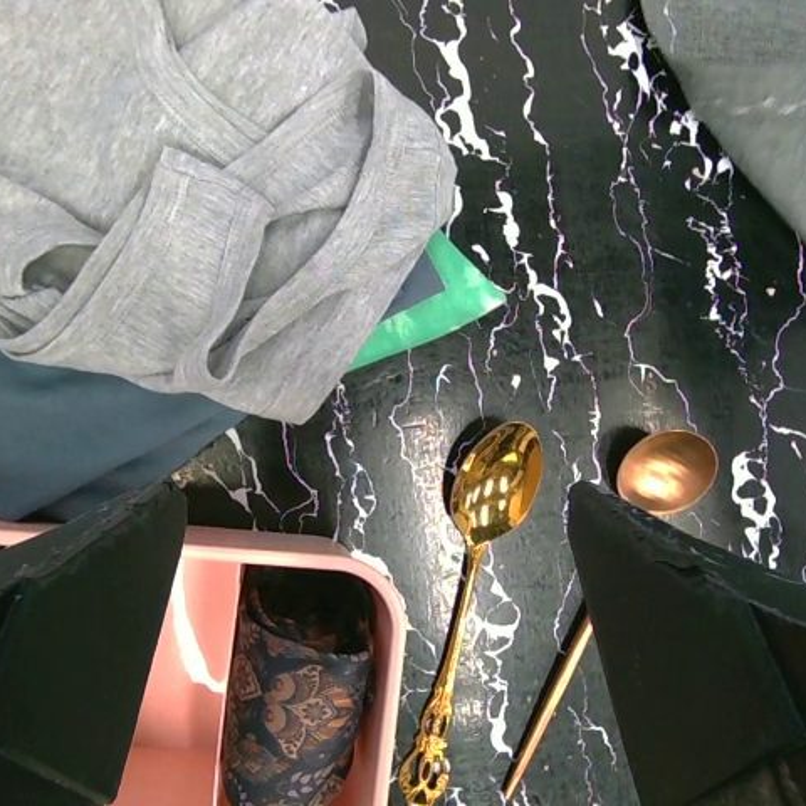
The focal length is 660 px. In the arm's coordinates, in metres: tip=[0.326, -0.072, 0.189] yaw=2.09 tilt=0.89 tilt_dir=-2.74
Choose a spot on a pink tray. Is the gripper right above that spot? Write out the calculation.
Pink tray: at (172, 768)
Going straight down, the gripper lands at: (329, 453)
Gap right in the picture ≈ -0.072 m
Gap up in the picture ≈ -0.146 m
Picture right, in the arm's axes = (cos(yaw), sin(yaw)) = (cos(2.09), sin(2.09)) = (-0.496, 0.868)
Picture up, in the arm's axes = (-sin(yaw), cos(yaw)) = (-0.868, -0.496)
Move = gap right · picture right + gap up · picture up = -0.072 · (-0.496, 0.868) + (-0.146) · (-0.868, -0.496) = (0.162, 0.010) m
New position = tip + move = (0.326, -0.072) + (0.162, 0.010) = (0.488, -0.062) m
Length of the move = √(0.162² + 0.010²) = 0.162 m
Lined up (within 0.02 m)? 0.162 ≥ 0.02, so no
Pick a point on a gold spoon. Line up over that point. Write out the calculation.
Gold spoon: at (496, 486)
Going straight down, the gripper lands at: (329, 453)
Gap right in the picture ≈ 0.077 m
Gap up in the picture ≈ -0.013 m
Picture right, in the arm's axes = (cos(yaw), sin(yaw)) = (cos(2.09), sin(2.09)) = (-0.496, 0.868)
Picture up, in the arm's axes = (-sin(yaw), cos(yaw)) = (-0.868, -0.496)
Move = gap right · picture right + gap up · picture up = 0.077 · (-0.496, 0.868) + (-0.013) · (-0.868, -0.496) = (-0.027, 0.073) m
New position = tip + move = (0.326, -0.072) + (-0.027, 0.073) = (0.299, 0.001) m
Length of the move = √((-0.027)² + 0.073²) = 0.078 m
Lined up already (within 0.02 m)? 0.078 ≥ 0.02, so no
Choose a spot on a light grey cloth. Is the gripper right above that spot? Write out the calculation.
Light grey cloth: at (175, 193)
Going straight down, the gripper lands at: (329, 453)
Gap right in the picture ≈ -0.066 m
Gap up in the picture ≈ 0.106 m
Picture right, in the arm's axes = (cos(yaw), sin(yaw)) = (cos(2.09), sin(2.09)) = (-0.496, 0.868)
Picture up, in the arm's axes = (-sin(yaw), cos(yaw)) = (-0.868, -0.496)
Move = gap right · picture right + gap up · picture up = -0.066 · (-0.496, 0.868) + 0.106 · (-0.868, -0.496) = (-0.059, -0.110) m
New position = tip + move = (0.326, -0.072) + (-0.059, -0.110) = (0.267, -0.182) m
Length of the move = √((-0.059)² + (-0.110)²) = 0.125 m
Lined up (within 0.02 m)? 0.125 ≥ 0.02, so no
